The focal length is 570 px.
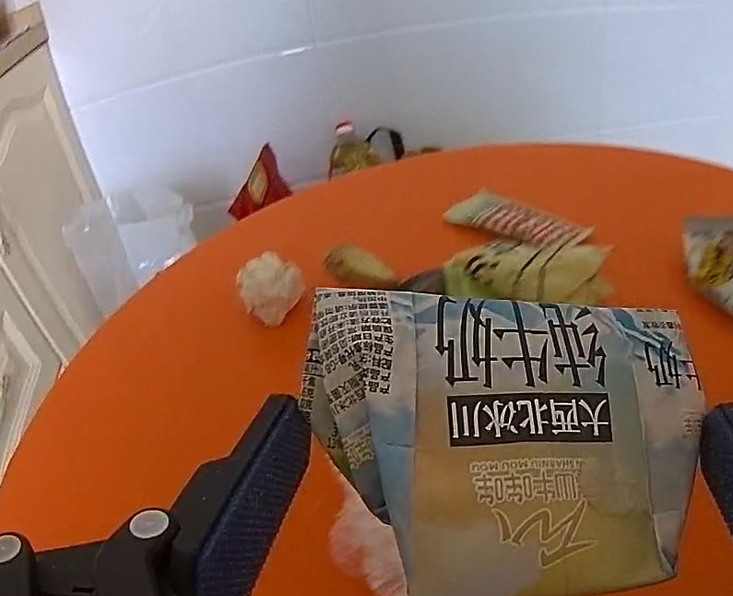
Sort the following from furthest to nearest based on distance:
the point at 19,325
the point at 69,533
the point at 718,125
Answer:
1. the point at 718,125
2. the point at 19,325
3. the point at 69,533

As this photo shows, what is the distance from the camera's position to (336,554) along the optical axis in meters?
0.225

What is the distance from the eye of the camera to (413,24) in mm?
1020

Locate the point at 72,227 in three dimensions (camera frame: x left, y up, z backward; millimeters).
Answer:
(551, 113, -974)

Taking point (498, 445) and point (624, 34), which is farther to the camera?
point (624, 34)

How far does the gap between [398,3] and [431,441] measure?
105.2cm

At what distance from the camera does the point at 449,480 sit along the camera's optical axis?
0.103 meters

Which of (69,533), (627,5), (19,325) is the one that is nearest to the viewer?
(69,533)

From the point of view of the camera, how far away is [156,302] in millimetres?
360

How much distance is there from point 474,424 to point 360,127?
1.112 m

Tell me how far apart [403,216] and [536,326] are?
275 millimetres

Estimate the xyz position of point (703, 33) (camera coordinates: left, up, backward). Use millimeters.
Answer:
(-725, 590, -1039)

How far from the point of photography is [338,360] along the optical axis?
0.381 feet

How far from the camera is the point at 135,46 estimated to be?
994 millimetres

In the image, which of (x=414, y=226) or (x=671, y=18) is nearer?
(x=414, y=226)

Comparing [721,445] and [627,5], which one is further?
[627,5]

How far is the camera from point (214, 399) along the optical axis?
11.48 inches

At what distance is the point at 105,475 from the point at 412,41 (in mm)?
990

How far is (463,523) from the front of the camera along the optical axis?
0.329 feet

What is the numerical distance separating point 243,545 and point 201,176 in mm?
1191

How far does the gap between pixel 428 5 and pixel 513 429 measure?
1.060 meters

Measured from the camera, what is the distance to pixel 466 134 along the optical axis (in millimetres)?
1186

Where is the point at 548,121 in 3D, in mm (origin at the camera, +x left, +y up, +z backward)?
(-385, 383, -1177)
